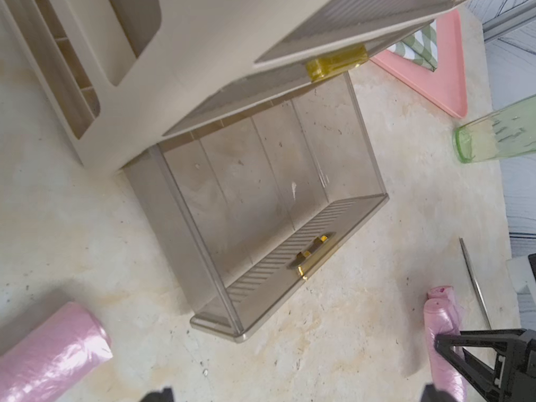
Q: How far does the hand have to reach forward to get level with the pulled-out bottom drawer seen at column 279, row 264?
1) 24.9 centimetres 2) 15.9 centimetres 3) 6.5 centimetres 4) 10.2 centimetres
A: 2
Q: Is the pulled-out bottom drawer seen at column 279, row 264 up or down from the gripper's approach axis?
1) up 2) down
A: 2
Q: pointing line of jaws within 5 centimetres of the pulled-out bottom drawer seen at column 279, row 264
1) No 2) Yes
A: 1
